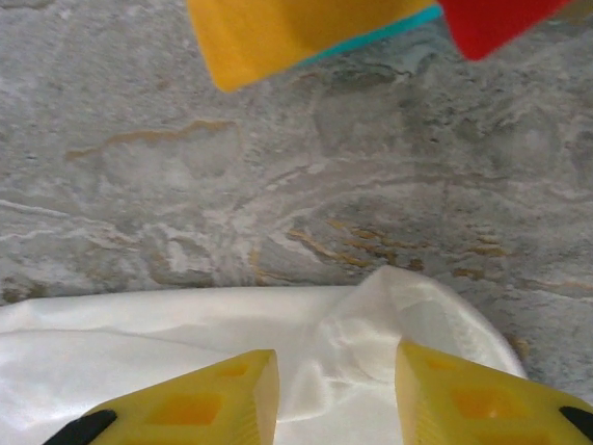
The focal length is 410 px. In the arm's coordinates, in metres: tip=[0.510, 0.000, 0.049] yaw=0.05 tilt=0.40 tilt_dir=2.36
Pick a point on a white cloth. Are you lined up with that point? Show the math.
White cloth: pixel (74, 352)
Going straight down, the gripper lands at: (361, 321)
Error right in the image ≈ -0.115 m
Error up in the image ≈ -0.026 m
Image right, in the arm's axes = (cos(yaw), sin(yaw)) = (cos(0.05), sin(0.05)) = (0.999, 0.050)
Image up, in the arm's axes = (-sin(yaw), cos(yaw)) = (-0.050, 0.999)
Move = error right * image right + error up * image up = -0.115 * (0.999, 0.050) + (-0.026) * (-0.050, 0.999) = (-0.114, -0.032) m
New position = tip + move = (0.510, 0.000) + (-0.114, -0.032) = (0.396, -0.032) m
Length of the move = sqrt((-0.114)^2 + (-0.032)^2) = 0.118 m
Lined up (within 0.02 m)? 0.118 >= 0.02, so no
